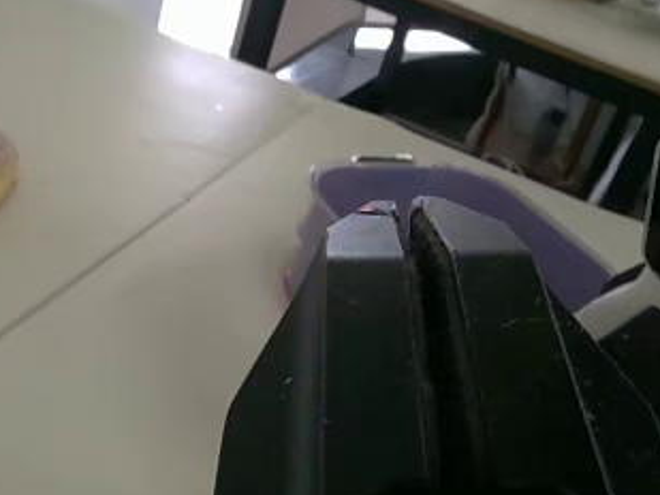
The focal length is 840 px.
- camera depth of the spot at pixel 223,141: 62.0 cm.
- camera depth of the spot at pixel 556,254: 48.9 cm.
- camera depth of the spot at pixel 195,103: 66.4 cm.
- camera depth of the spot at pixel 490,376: 6.5 cm.
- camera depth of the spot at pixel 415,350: 6.9 cm.
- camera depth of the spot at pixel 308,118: 71.3 cm.
